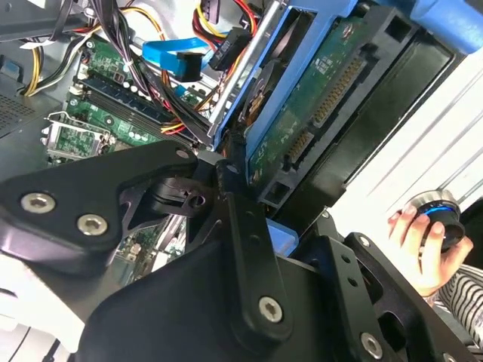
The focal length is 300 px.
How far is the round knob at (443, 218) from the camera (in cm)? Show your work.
Actual size ≈ 7.4 cm
Endpoints: (423, 192), (459, 239)
Apparent size = √((459 - 423)² + (239 - 192)²) = 59 px
Depth = focal length × actual size / apparent size = 300 × 7.4 / 59 = 37.6 cm
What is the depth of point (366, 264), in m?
0.108
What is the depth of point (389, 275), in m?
0.101
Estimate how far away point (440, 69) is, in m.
0.086
